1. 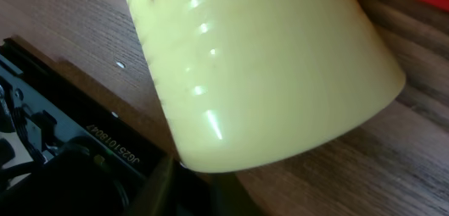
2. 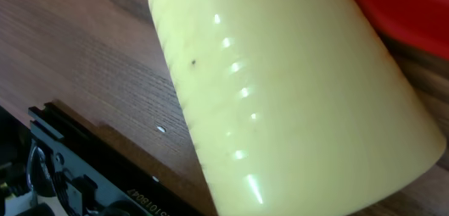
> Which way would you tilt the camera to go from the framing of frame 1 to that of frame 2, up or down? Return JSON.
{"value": "up"}
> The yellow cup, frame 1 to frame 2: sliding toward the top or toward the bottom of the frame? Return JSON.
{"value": "toward the bottom"}
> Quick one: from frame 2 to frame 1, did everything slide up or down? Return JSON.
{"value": "up"}
